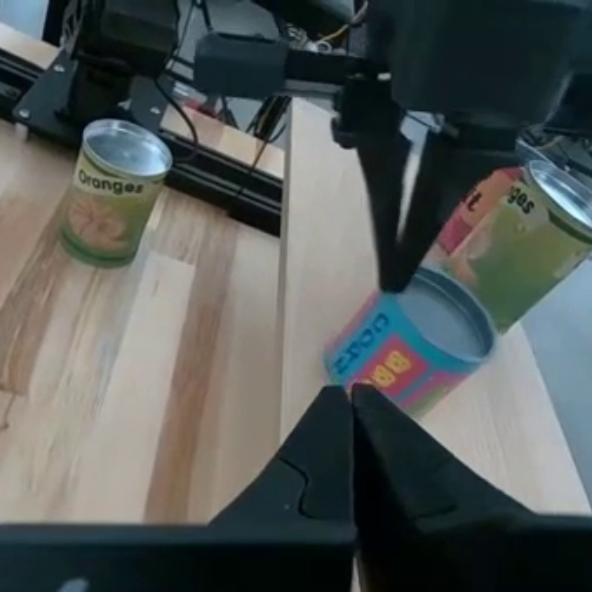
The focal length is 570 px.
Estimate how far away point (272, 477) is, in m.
0.068
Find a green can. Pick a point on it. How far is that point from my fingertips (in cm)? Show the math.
Where the fingertips would meet: pixel (339, 409), depth: about 10.9 cm
Green can: pixel (126, 159), depth: about 41.6 cm
Forward = object depth - fingertip depth = 41.6 - 10.9 = 30.7 cm
Right of the fingertips: about -12.8 cm
Down from the fingertips: about -13.3 cm
Total distance = sqrt(forward^2 + right^2 + down^2) = sqrt(30.7^2 + (-12.8)^2 + (-13.3)^2) = 35.8 cm
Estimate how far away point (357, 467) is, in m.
0.083
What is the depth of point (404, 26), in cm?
16.0
